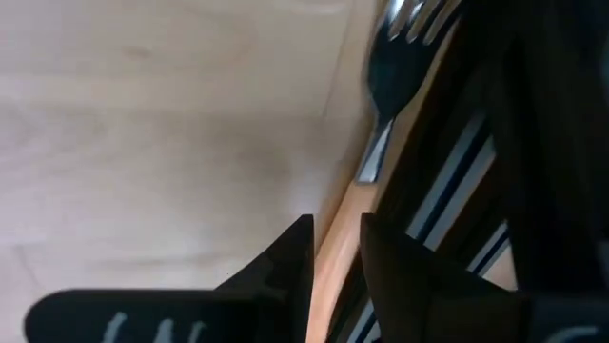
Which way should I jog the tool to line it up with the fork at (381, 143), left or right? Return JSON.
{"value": "right"}

